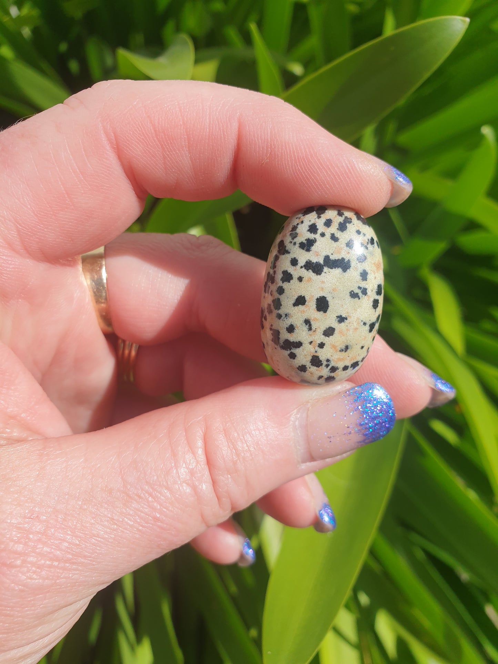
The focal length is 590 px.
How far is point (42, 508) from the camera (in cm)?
8.8
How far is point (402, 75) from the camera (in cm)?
11.8
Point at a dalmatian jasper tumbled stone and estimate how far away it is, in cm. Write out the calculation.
Position in the image: (322, 295)
Endpoints: (308, 383), (334, 208)
Span in pixels = sqrt((334 - 308)^2 + (383 - 208)^2) = 177 px
Real span ≈ 3.0 cm
Depth = focal length * real span / span in pixels = 590 * 3.0 / 177 = 10.0 cm
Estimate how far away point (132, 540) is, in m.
0.09
